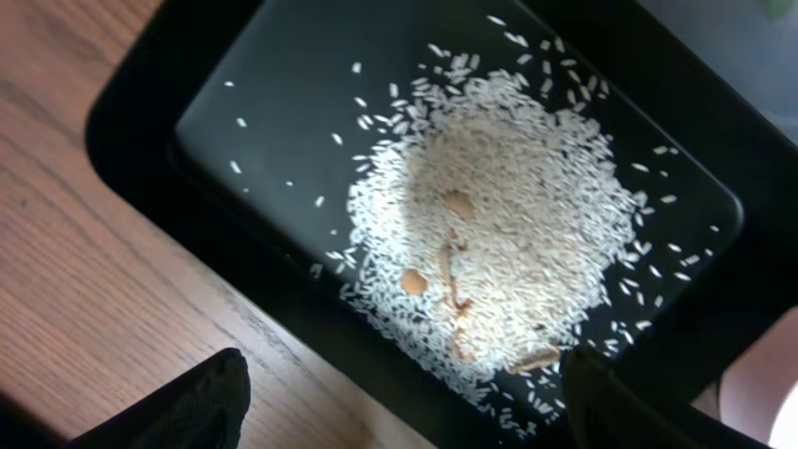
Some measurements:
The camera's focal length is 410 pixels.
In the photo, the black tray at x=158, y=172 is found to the left of the gripper.
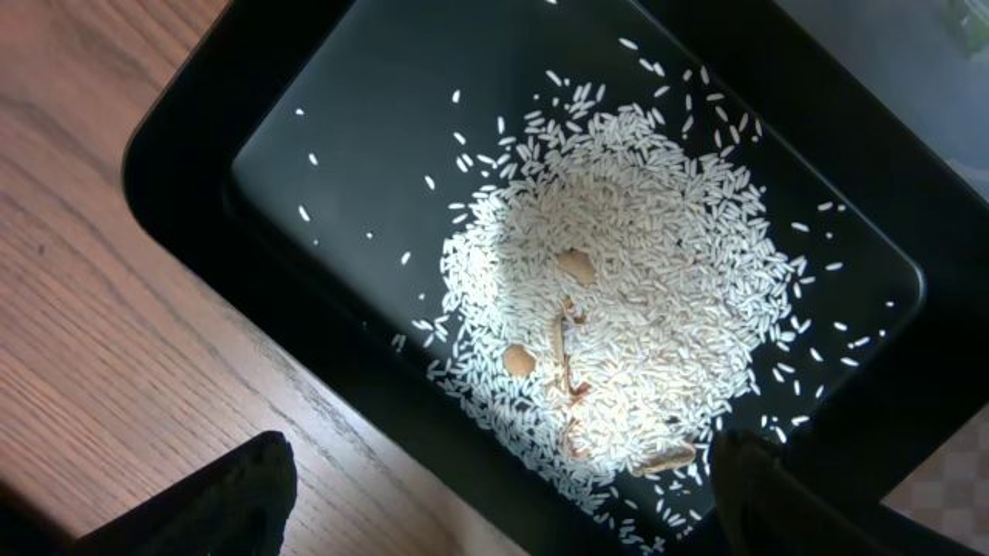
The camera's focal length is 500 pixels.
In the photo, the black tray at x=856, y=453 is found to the right of the gripper.
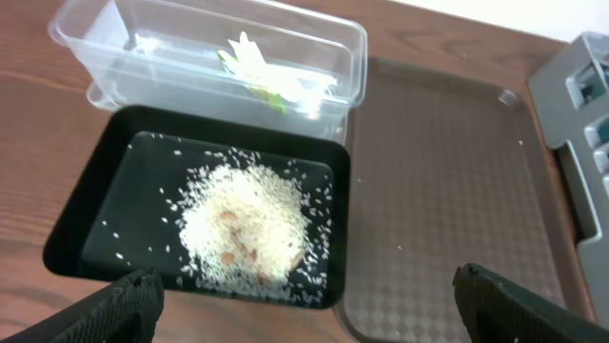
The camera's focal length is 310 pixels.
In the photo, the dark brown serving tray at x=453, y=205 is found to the right of the gripper.
